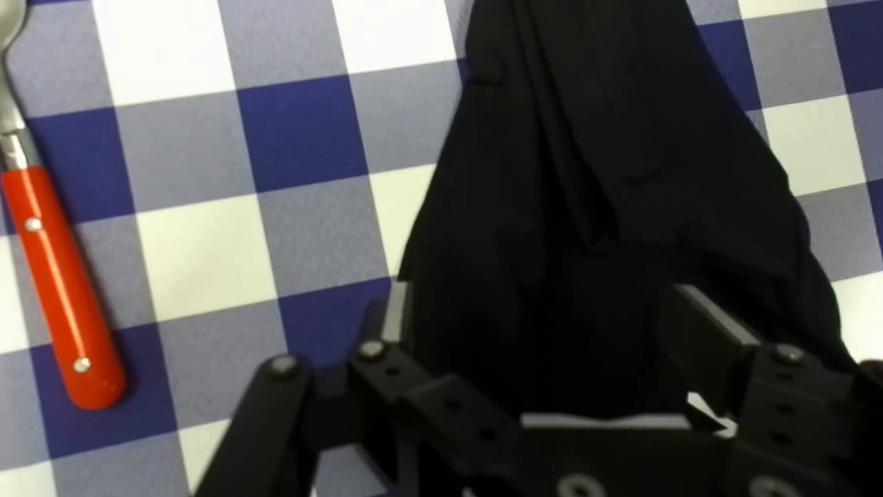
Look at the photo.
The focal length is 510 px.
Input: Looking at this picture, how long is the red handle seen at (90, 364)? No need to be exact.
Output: 0.08 m
